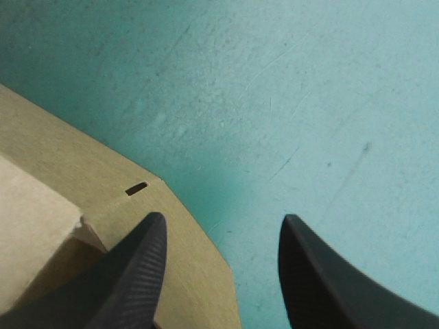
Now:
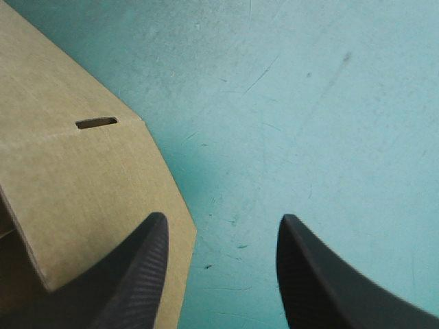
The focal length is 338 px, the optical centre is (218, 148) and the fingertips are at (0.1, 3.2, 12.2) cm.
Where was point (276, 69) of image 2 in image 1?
[297, 160]
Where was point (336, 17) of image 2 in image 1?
[354, 110]
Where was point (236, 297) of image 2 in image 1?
out of view
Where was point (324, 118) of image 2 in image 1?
[346, 205]
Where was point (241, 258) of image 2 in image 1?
out of view
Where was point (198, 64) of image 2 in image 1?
[223, 158]
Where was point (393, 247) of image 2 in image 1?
out of view
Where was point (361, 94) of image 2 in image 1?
[383, 182]
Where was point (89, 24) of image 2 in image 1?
[125, 126]
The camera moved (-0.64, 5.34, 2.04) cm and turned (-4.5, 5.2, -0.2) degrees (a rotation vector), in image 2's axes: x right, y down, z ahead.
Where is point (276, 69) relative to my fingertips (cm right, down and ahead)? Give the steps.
Match in image 1: (297, 160)
Lens distortion: small
With the camera's turn undone = (297, 160) rotated by (4.5, -5.2, 0.2) degrees = (265, 134)
Parallax in y = 134 - 69 = 65 px
Pixels from centre = 134 - 148 = -14 px
Depth = (focal length × move down - pixels from centre × move ahead) / parallax = (338 × 5.34 - (-14) × 2.04) / 65 = (1804.92 - (-28.56)) / 65 = 1833.48 / 65 = 28.2 cm
Right of the camera = (x - centre x) × depth / focal length = (276 - 218) × 28.2 / 338 = 4.8 cm
Down from the camera = (y - centre y) × depth / focal length = (69 - 148) × 28.2 / 338 = -6.6 cm
Offset = (right, down, depth) - fingertips = (4.8, -6.6, 28.2) - (0.1, 3.2, 12.2) = (4.7, -9.8, 16.0) cm
Between the fingers? no
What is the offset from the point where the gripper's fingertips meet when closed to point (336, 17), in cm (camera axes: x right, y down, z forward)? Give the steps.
Match in image 1: (354, 110)
Lens distortion: small
With the camera's turn undone = (354, 110) rotated by (4.5, -5.2, 0.2) degrees = (321, 85)
Parallax in y = 85 - 17 = 68 px
Pixels from centre = 85 - 148 = -63 px
Depth = (focal length × move down - pixels from centre × move ahead) / parallax = (338 × 5.34 - (-63) × 2.04) / 68 = (1804.92 - (-128.52)) / 68 = 1933.44 / 68 = 28.4 cm
Right of the camera ≈ 9.8 cm
Down from the camera ≈ -10.9 cm
Offset = (right, down, depth) - fingertips = (9.8, -10.9, 28.4) - (0.1, 3.2, 12.2) = (9.7, -14.1, 16.2) cm
Between the fingers? no
